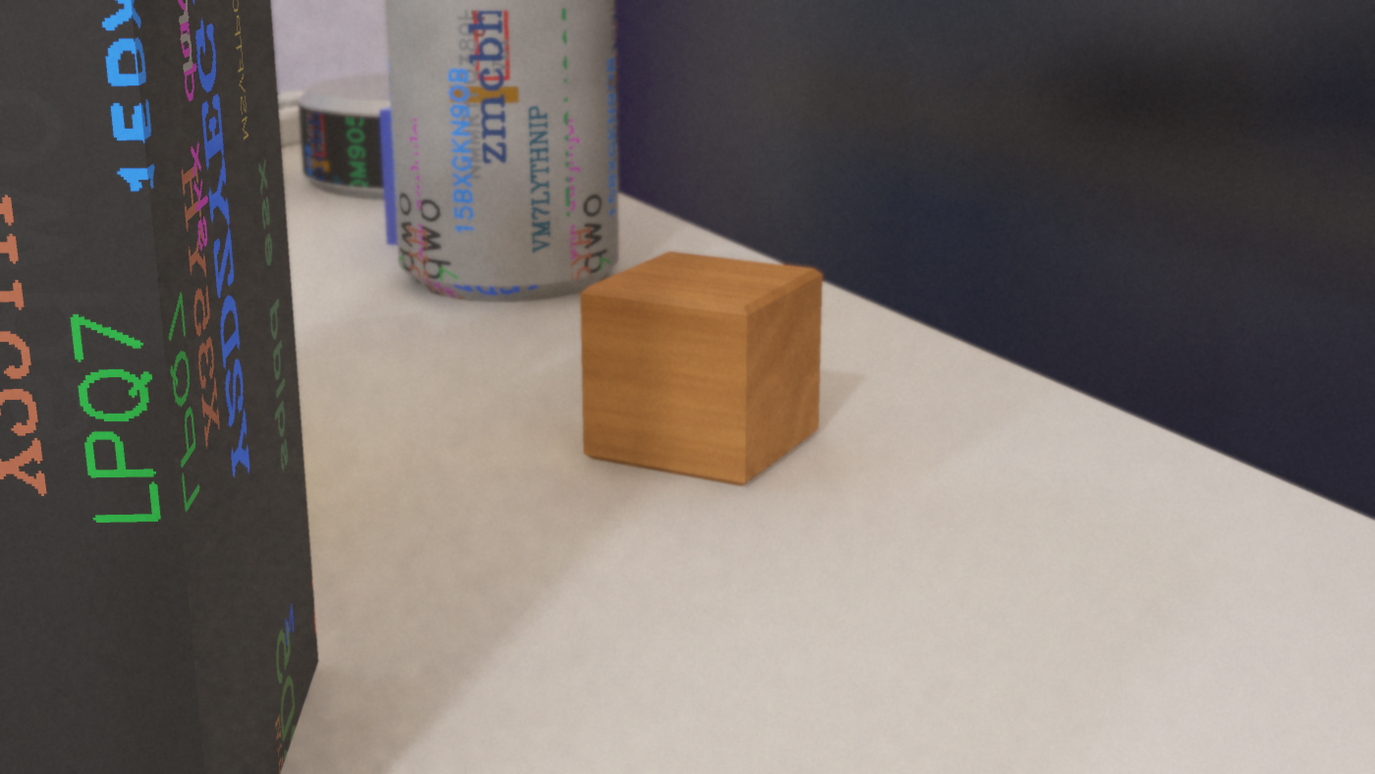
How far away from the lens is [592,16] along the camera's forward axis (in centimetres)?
45.6

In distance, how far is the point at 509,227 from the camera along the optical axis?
1.509 feet

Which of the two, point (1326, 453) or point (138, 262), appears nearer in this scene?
point (138, 262)

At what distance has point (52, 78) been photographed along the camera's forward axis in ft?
0.545

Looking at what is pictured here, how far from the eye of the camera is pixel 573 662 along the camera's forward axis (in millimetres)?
266

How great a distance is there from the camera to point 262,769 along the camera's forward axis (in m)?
0.221

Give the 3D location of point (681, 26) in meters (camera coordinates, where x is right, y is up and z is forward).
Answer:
(-0.003, 0.173, 0.823)

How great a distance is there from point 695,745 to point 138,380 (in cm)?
10.1

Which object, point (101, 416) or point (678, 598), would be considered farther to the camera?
point (678, 598)

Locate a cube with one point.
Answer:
(700, 364)

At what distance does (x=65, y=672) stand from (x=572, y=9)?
29.7 cm

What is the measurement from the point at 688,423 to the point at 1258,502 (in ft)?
0.364

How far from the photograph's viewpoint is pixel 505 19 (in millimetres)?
443

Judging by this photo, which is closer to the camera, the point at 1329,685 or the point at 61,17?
the point at 61,17

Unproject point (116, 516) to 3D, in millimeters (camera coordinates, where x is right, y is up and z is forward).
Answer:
(-60, -14, 180)

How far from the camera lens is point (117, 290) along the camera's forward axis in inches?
6.80

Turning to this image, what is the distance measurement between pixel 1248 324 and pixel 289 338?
0.348m

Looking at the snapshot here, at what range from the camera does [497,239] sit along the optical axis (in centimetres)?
46.1
